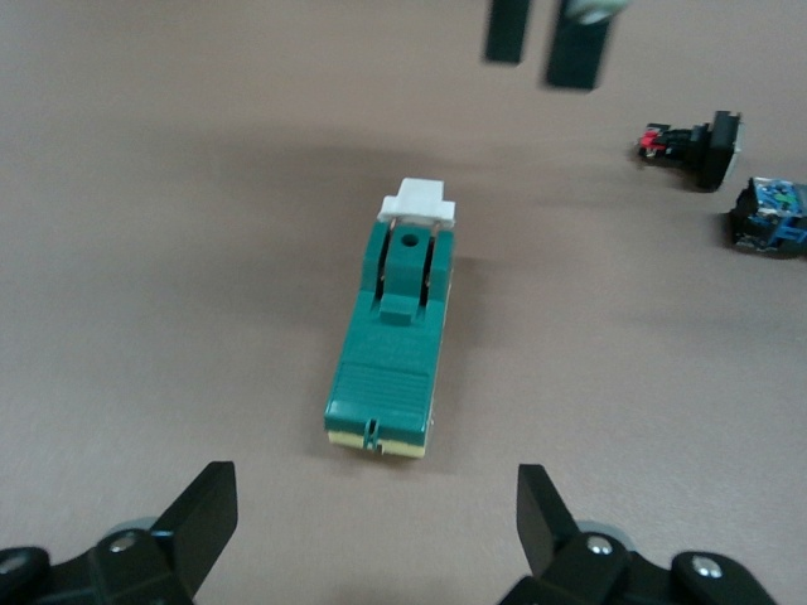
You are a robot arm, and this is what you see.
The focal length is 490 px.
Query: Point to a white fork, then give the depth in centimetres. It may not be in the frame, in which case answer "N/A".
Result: N/A
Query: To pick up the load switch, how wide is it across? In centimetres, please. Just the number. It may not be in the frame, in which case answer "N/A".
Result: 4.3
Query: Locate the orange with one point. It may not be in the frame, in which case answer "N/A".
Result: N/A
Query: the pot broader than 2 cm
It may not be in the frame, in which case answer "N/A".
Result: N/A
